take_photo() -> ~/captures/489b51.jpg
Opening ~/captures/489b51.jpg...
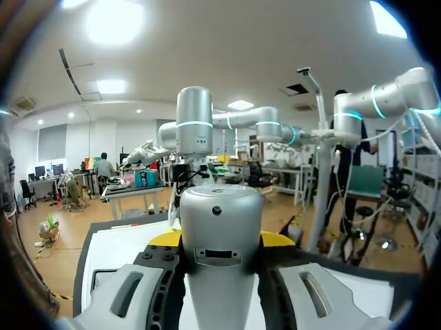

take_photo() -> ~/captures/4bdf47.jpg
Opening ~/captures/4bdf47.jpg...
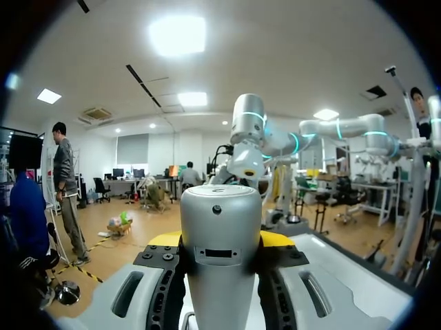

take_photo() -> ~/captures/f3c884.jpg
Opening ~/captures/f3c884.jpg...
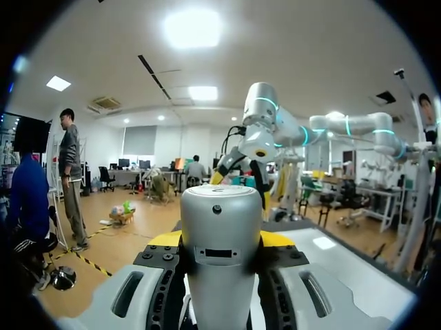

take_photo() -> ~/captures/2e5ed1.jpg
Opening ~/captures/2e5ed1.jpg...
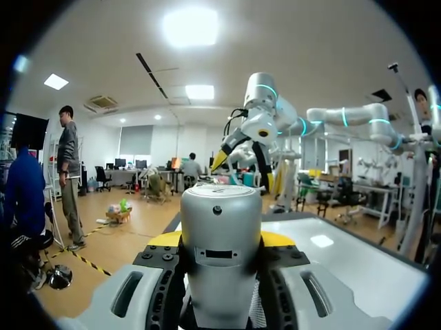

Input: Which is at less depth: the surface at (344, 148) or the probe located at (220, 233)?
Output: probe located at (220, 233)
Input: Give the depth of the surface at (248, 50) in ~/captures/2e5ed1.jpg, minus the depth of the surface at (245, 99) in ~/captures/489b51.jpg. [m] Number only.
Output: -2.1
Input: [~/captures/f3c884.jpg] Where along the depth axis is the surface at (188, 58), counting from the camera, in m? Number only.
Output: 1.7
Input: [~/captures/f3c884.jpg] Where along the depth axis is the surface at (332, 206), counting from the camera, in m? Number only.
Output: 3.2
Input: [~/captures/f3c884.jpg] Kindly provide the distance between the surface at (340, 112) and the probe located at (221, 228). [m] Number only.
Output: 4.5
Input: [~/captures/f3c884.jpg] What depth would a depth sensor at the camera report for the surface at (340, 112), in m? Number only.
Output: 2.8
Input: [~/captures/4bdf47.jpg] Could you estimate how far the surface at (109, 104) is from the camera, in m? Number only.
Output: 2.3
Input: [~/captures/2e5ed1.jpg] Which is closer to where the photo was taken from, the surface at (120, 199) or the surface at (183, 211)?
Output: surface at (183, 211)
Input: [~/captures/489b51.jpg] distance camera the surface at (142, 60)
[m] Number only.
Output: 1.6
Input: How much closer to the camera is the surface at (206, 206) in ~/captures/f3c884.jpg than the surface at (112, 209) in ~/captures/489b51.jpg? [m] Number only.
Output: 1.1
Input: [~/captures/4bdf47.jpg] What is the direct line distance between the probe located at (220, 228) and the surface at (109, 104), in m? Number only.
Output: 3.9
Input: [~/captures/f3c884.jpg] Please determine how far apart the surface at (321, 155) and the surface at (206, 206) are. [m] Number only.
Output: 5.4
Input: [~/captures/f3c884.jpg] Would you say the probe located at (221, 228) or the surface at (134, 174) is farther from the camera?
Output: surface at (134, 174)
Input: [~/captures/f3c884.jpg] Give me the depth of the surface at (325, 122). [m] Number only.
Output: 0.6
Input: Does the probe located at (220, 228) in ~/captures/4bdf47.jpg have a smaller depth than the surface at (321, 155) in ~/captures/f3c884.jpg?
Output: Yes.
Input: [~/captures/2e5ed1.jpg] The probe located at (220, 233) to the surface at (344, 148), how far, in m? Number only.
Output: 6.2
